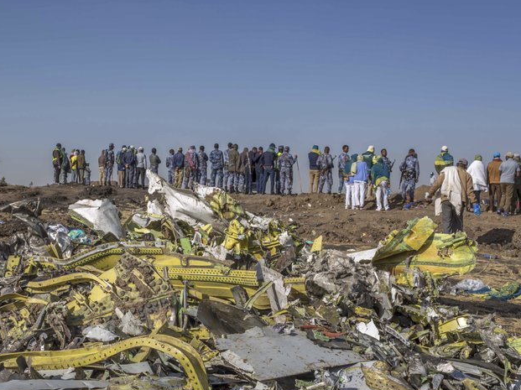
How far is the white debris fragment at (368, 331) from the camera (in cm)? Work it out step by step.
Endpoints: (355, 326), (380, 336)
Physical span ~ 24.5 cm
Span in the image = sqrt((380 - 355)**2 + (336 - 326)**2) = 27 px
Focal length ~ 610 px
Depth = focal length * physical span / span in the image = 610 * 24.5 / 27 = 553.5 cm
